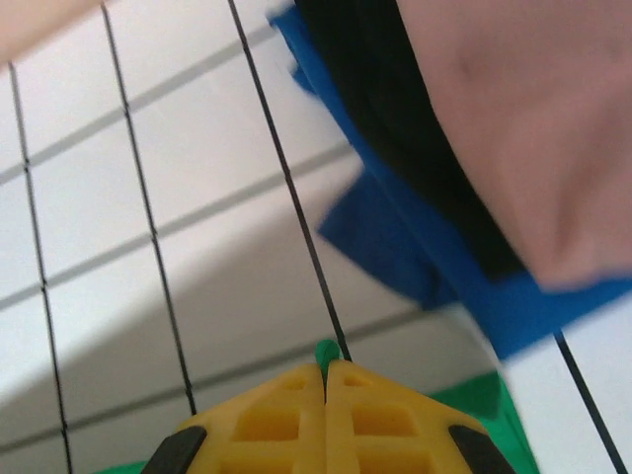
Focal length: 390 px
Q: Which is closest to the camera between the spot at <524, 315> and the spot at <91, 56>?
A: the spot at <524, 315>
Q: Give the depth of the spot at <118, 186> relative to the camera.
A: 27.2 cm
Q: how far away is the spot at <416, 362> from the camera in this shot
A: 19.7 cm
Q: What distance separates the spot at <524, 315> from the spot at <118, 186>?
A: 26.1 cm
